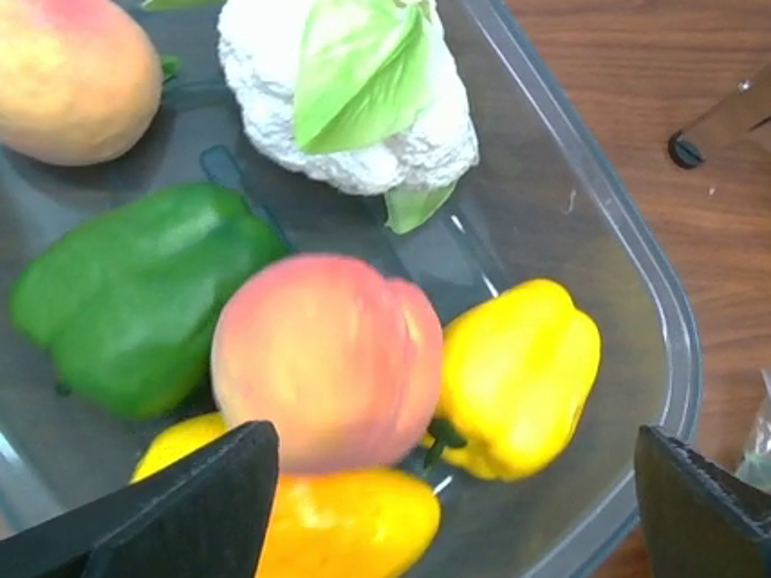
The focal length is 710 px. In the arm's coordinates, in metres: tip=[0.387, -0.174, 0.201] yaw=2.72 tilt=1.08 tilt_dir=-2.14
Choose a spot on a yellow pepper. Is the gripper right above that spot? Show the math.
Yellow pepper: pixel (519, 372)
Spot straight below the gripper: (385, 456)
Offset right in the image ~ 0.057 m
Offset up in the image ~ 0.035 m
Image right, in the arm's axes = (cos(yaw), sin(yaw)) = (cos(2.72), sin(2.72)) = (-0.912, 0.409)
Image up, in the arm's axes = (-sin(yaw), cos(yaw)) = (-0.409, -0.912)
Move = offset right * image right + offset up * image up = 0.057 * (-0.912, 0.409) + 0.035 * (-0.409, -0.912) = (-0.066, -0.009) m
New position = tip + move = (0.387, -0.174) + (-0.066, -0.009) = (0.321, -0.183) m
Length of the move = sqrt((-0.066)**2 + (-0.009)**2) = 0.067 m
Lined up (within 0.02 m)? 0.067 >= 0.02, so no
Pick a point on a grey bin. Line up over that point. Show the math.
Grey bin: pixel (627, 230)
Spot straight below the gripper: (385, 456)
Offset right in the image ~ 0.102 m
Offset up in the image ~ 0.097 m
Image right, in the arm's axes = (cos(yaw), sin(yaw)) = (cos(2.72), sin(2.72)) = (-0.912, 0.409)
Image up, in the arm's axes = (-sin(yaw), cos(yaw)) = (-0.409, -0.912)
Move = offset right * image right + offset up * image up = 0.102 * (-0.912, 0.409) + 0.097 * (-0.409, -0.912) = (-0.133, -0.047) m
New position = tip + move = (0.387, -0.174) + (-0.133, -0.047) = (0.254, -0.221) m
Length of the move = sqrt((-0.133)**2 + (-0.047)**2) = 0.141 m
Lined up to begin with (within 0.02 m)? 0.141 >= 0.02, so no
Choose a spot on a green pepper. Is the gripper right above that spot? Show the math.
Green pepper: pixel (130, 297)
Spot straight below the gripper: (385, 456)
Offset right in the image ~ -0.088 m
Offset up in the image ~ 0.054 m
Image right, in the arm's axes = (cos(yaw), sin(yaw)) = (cos(2.72), sin(2.72)) = (-0.912, 0.409)
Image up, in the arm's axes = (-sin(yaw), cos(yaw)) = (-0.409, -0.912)
Move = offset right * image right + offset up * image up = -0.088 * (-0.912, 0.409) + 0.054 * (-0.409, -0.912) = (0.058, -0.085) m
New position = tip + move = (0.387, -0.174) + (0.058, -0.085) = (0.445, -0.259) m
Length of the move = sqrt(0.058**2 + (-0.085)**2) = 0.103 m
Lined up (within 0.02 m)? 0.103 >= 0.02, so no
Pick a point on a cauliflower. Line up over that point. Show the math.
Cauliflower: pixel (347, 74)
Spot straight below the gripper: (385, 456)
Offset right in the image ~ -0.022 m
Offset up in the image ~ 0.120 m
Image right, in the arm's axes = (cos(yaw), sin(yaw)) = (cos(2.72), sin(2.72)) = (-0.912, 0.409)
Image up, in the arm's axes = (-sin(yaw), cos(yaw)) = (-0.409, -0.912)
Move = offset right * image right + offset up * image up = -0.022 * (-0.912, 0.409) + 0.120 * (-0.409, -0.912) = (-0.029, -0.118) m
New position = tip + move = (0.387, -0.174) + (-0.029, -0.118) = (0.358, -0.292) m
Length of the move = sqrt((-0.029)**2 + (-0.118)**2) = 0.122 m
Lined up to begin with (within 0.02 m)? 0.122 >= 0.02, so no
